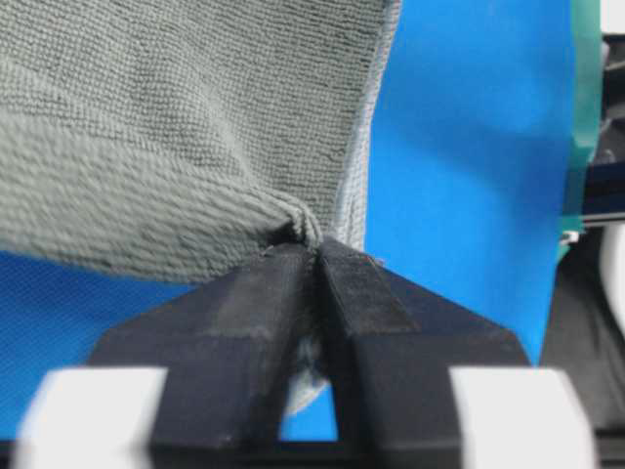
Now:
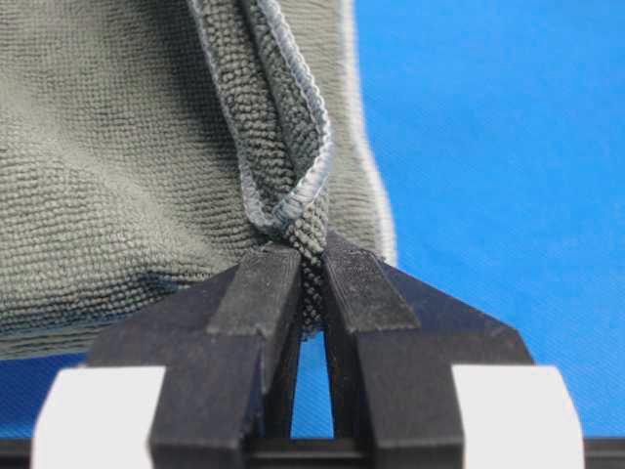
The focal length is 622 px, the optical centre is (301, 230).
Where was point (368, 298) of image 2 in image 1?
on the gripper
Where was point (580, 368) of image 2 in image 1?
out of view
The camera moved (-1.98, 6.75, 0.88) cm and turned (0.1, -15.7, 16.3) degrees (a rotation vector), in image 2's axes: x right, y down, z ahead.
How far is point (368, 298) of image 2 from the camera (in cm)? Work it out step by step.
Match in image 1: it moves with the camera, so can't triangulate
Depth by eye ≈ 9.7 cm
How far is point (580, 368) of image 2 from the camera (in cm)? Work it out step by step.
Match in image 1: out of view, so can't triangulate
Depth by eye ≈ 20.0 cm
